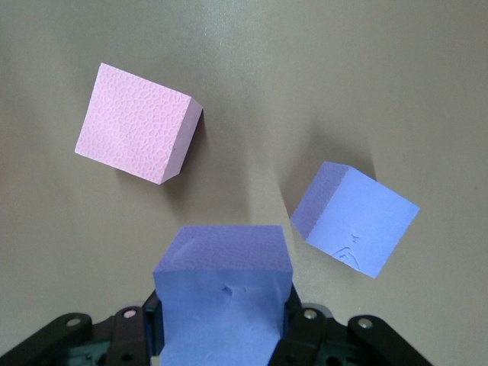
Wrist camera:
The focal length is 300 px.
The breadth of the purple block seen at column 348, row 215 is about 0.078 meters.
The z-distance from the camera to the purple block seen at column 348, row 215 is 0.204 meters.
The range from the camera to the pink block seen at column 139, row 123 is 0.188 meters.
